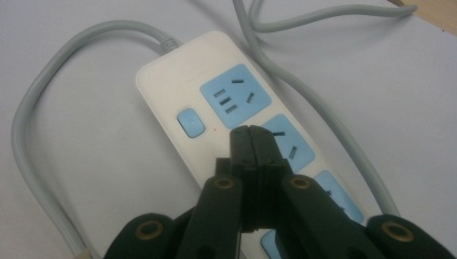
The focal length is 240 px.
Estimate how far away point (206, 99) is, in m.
0.145
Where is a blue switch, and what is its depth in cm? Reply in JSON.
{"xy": [191, 123], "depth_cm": 14.0}
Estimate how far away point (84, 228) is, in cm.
14.7
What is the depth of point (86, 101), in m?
0.172
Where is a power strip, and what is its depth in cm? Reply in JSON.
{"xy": [216, 97], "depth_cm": 14.6}
